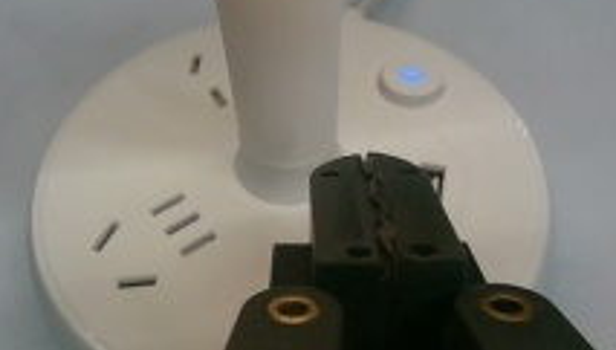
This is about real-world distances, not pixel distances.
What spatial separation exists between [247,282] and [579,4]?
6.94 inches

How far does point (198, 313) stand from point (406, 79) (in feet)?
0.26

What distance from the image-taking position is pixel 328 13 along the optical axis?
0.11 metres

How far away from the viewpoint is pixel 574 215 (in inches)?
6.80

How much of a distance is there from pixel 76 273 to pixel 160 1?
140mm

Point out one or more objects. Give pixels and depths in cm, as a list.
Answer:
- stem (270, 1): 10.2 cm
- button (409, 82): 16.0 cm

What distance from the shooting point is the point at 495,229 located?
5.31 inches

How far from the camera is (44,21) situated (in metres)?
0.23

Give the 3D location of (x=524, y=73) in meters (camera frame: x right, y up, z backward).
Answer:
(0.072, 0.034, -0.210)

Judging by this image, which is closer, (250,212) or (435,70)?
(250,212)

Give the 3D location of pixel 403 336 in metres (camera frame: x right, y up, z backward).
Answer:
(0.012, -0.021, -0.081)

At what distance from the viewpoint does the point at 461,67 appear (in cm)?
16.7

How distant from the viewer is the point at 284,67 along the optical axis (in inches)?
4.47

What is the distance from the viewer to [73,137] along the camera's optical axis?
0.504 feet

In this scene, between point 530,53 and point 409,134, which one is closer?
point 409,134

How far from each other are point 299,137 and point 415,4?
0.419 ft

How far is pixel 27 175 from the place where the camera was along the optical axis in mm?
188

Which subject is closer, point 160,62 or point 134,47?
point 160,62
